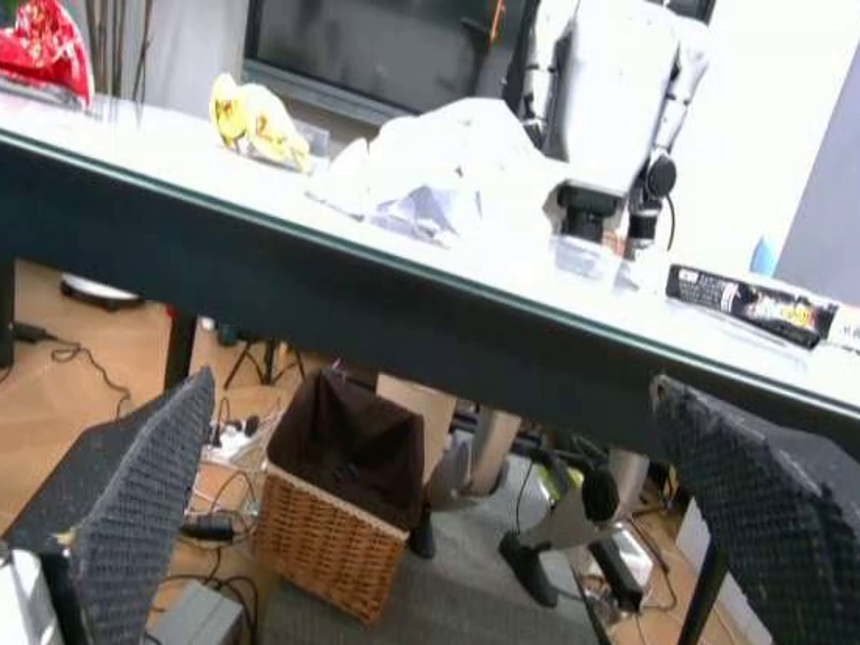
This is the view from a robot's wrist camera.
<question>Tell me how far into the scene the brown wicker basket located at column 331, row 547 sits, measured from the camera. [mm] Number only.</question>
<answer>1039</answer>
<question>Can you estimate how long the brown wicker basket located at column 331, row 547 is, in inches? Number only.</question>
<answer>11.5</answer>
